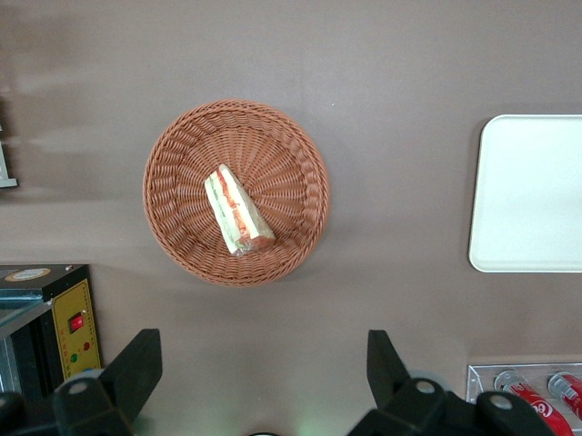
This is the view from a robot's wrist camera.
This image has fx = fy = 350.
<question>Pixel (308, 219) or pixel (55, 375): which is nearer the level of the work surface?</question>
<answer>It's pixel (308, 219).</answer>
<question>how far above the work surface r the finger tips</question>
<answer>The tips are 0.450 m up.</answer>
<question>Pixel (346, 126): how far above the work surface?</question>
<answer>Its height is 0.000 m.</answer>
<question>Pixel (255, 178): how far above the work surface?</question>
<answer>Its height is 0.020 m.</answer>
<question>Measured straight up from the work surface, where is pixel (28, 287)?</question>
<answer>It's 0.117 m up.</answer>
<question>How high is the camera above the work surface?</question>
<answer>It's 0.599 m up.</answer>
